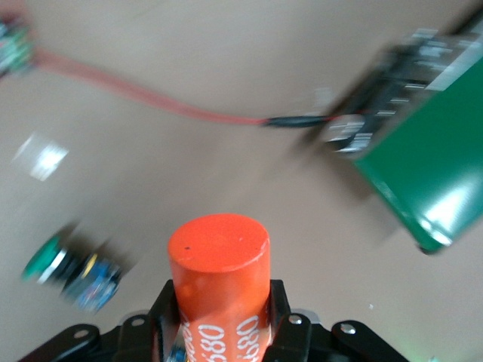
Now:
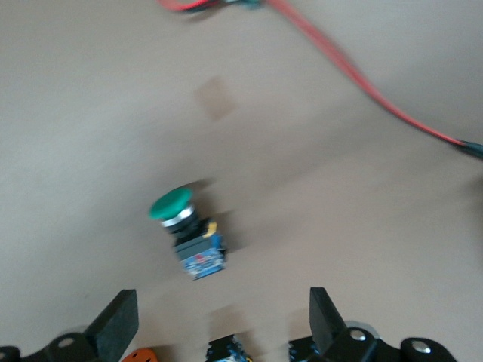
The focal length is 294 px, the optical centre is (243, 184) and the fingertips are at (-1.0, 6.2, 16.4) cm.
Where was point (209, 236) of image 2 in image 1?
[88, 272]
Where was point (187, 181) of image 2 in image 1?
[53, 230]
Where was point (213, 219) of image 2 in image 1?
[93, 253]
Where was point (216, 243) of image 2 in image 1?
[104, 272]
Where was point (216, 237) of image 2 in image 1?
[104, 267]
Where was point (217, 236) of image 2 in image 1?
[105, 265]
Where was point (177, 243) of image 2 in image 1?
[64, 289]
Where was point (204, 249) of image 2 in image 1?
[87, 285]
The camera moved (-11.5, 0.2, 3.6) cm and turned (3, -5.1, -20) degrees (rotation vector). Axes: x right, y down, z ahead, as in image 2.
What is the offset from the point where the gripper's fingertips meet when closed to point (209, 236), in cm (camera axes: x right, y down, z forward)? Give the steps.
Same point in image 1: (88, 272)
Lens distortion: small
With the camera's turn undone = (88, 272) rotated by (-3, 5.1, 20) degrees = (96, 232)
Disparity in x = 96 - 209 = -113 px
Pixels from centre = 96 - 243 = -147 px
Depth = (focal length · move right - pixels from centre · move ahead) / disparity = (294 · (-11.5) - (-147) · 3.6) / (-113) = (-3381 - (-529.2)) / (-113) = -2851.8 / (-113) = 25.2 cm
Right of the camera = (x - centre x) · depth / focal length = (209 - 243) · 25.2 / 294 = -2.9 cm
Down from the camera = (y - centre y) · depth / focal length = (236 - 184) · 25.2 / 294 = 4.5 cm
From the fingertips = (right, down, depth) - fingertips = (-2.9, 4.5, 25.2) - (-1.0, 6.2, 16.4) = (-1.9, -1.7, 8.8) cm
Between the fingers? no
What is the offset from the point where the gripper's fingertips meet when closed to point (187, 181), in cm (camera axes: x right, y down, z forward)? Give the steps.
Same point in image 1: (53, 230)
Lens distortion: small
With the camera's turn undone = (53, 230) rotated by (-3, 5.1, 20) degrees = (81, 182)
Disparity in x = 81 - 187 = -106 px
Pixels from centre = 81 - 243 = -162 px
Depth = (focal length · move right - pixels from centre · move ahead) / disparity = (294 · (-11.5) - (-162) · 3.6) / (-106) = (-3381 - (-583.2)) / (-106) = -2797.8 / (-106) = 26.4 cm
Right of the camera = (x - centre x) · depth / focal length = (187 - 243) · 26.4 / 294 = -5.0 cm
Down from the camera = (y - centre y) · depth / focal length = (181 - 184) · 26.4 / 294 = -0.3 cm
From the fingertips = (right, down, depth) - fingertips = (-5.0, -0.3, 26.4) - (-1.0, 6.2, 16.4) = (-4.0, -6.5, 10.0) cm
Between the fingers? no
